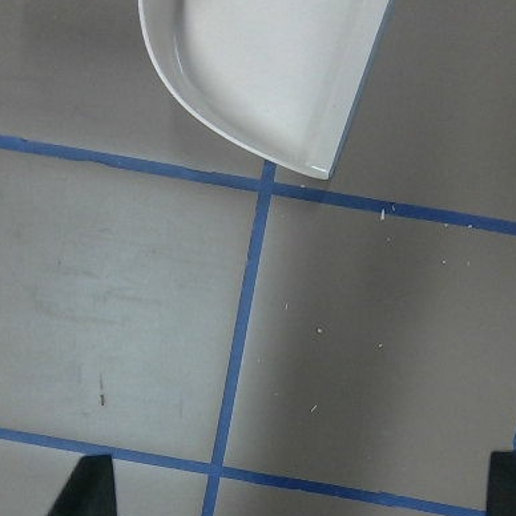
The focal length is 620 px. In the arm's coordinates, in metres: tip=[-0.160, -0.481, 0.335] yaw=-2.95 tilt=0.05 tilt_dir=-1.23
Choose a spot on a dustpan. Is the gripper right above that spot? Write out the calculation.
Dustpan: at (258, 63)
Where the gripper would land: (284, 291)
Offset right in the picture ≈ -0.018 m
Offset up in the picture ≈ 0.171 m
Picture right, in the arm's axes = (cos(yaw), sin(yaw)) = (cos(-2.95), sin(-2.95)) = (-0.982, -0.190)
Picture up, in the arm's axes = (-sin(yaw), cos(yaw)) = (0.190, -0.982)
Move = offset right × picture right + offset up × picture up = -0.018 × (-0.982, -0.190) + 0.171 × (0.190, -0.982) = (0.050, -0.165) m
Target = tip + move = (-0.160, -0.481) + (0.050, -0.165) = (-0.110, -0.646) m
Distance to move = √(0.050² + (-0.165)²) = 0.172 m
Lined up (within 0.02 m)? 0.172 ≥ 0.02, so no
